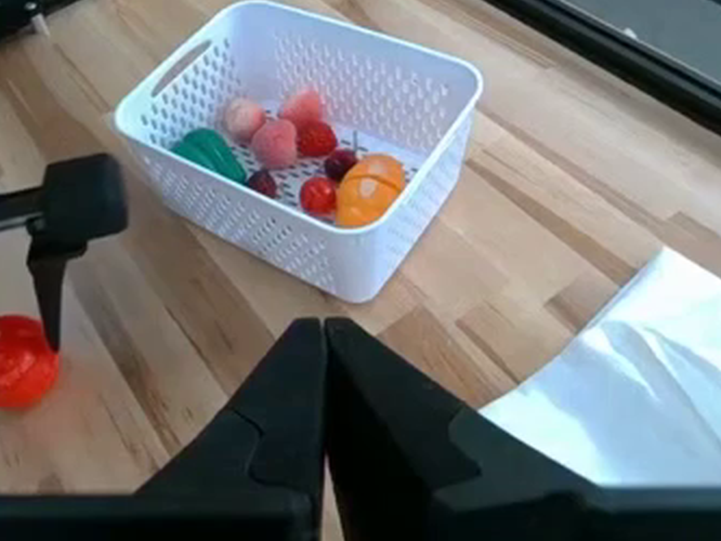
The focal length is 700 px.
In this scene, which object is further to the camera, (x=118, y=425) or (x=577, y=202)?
(x=577, y=202)

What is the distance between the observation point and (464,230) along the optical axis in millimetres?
465

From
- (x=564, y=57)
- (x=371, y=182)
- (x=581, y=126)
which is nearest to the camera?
(x=371, y=182)

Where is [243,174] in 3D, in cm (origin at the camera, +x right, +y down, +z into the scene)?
(-8.0, -6.5, 46.7)

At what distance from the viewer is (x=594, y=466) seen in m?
0.367

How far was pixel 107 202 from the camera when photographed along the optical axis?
33.5 centimetres

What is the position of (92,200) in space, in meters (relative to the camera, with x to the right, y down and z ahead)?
(-0.133, -0.035, 0.332)

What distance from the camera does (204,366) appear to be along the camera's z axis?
414 millimetres

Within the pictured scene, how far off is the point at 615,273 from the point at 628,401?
0.095 m

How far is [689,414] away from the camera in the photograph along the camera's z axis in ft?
1.172

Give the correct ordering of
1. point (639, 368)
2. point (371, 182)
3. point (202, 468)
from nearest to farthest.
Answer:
point (202, 468)
point (639, 368)
point (371, 182)

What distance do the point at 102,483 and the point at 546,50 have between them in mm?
445

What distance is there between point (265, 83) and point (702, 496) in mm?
515

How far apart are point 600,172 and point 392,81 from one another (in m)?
0.151

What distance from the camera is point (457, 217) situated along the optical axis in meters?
0.471

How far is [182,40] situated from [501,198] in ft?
1.046

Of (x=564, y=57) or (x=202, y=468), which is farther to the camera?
(x=564, y=57)

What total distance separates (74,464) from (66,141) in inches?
10.63

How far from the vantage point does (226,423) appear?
71mm

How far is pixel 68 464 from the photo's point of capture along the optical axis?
1.255 feet

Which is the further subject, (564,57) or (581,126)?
(564,57)

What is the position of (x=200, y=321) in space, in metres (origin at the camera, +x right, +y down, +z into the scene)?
(-0.101, 0.032, 0.433)

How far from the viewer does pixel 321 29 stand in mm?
476
